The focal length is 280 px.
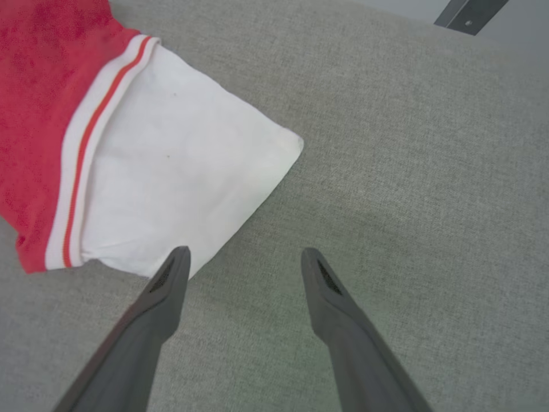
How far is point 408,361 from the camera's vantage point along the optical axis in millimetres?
162

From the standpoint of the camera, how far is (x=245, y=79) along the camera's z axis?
0.603 feet

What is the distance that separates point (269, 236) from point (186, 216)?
0.158 ft

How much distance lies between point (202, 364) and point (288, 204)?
0.098m

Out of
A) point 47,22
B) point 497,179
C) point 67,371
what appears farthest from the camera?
point 497,179

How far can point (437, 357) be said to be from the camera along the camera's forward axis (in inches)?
6.53

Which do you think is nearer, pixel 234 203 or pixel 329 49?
pixel 234 203

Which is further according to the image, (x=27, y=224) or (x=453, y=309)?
(x=453, y=309)

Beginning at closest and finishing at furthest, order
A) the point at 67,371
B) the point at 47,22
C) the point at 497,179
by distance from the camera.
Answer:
the point at 67,371
the point at 47,22
the point at 497,179

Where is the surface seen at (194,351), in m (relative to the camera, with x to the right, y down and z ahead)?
(-0.042, 0.077, 0.145)

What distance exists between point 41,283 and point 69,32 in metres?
0.153

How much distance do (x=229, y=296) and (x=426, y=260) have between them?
115mm

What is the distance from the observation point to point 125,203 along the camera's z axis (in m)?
0.150

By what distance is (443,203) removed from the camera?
7.23 inches

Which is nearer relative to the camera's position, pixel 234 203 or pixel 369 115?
pixel 234 203

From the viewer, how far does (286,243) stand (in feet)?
0.534

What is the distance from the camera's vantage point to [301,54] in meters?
0.197

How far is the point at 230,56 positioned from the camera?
187 millimetres

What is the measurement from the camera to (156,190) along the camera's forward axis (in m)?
0.156

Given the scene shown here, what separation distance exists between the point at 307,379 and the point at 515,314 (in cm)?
13.0

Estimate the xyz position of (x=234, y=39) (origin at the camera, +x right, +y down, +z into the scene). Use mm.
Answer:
(-27, -115, 192)

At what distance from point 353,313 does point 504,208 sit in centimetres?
16.6

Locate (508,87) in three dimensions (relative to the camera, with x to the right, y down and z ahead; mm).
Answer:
(167, -85, 216)
